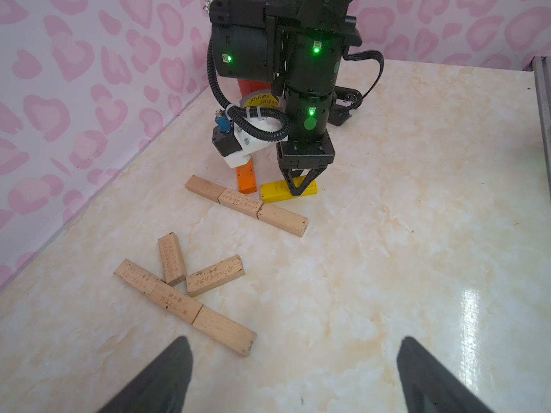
Need to know: does aligning with the yellow block at pixel <273, 191> require a leftward move of the jaws?
Yes.

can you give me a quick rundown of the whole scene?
a black robot arm with green lights is working on a pale, shiny surface with small blocks laid out on it. most of the blocks are plain wood, with a few brightly coloured ones near the arm. the backdrop behind is covered in pink hearts.

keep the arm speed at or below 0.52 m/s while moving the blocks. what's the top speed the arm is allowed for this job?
0.52 m/s

Current distance from fingertips to the orange block at pixel <247, 179> (mm)?
338 mm.

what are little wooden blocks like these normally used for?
stacking and building games

Find the depth of the yellow block at pixel <273, 191>. Give it in mm.
383 mm.

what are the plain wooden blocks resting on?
they're resting on the pale, shiny tabletop-like surface.

